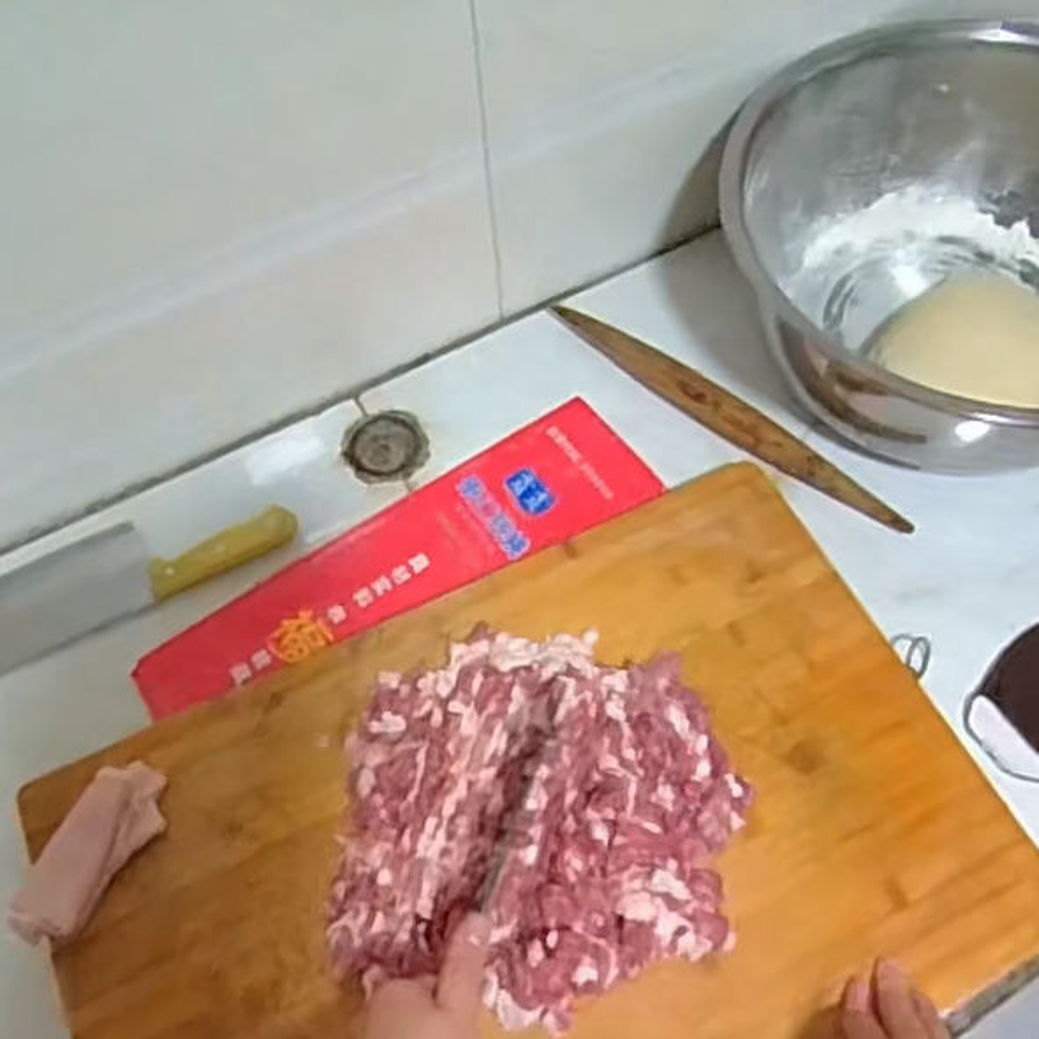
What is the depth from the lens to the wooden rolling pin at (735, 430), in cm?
78.4
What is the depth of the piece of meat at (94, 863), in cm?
62.0
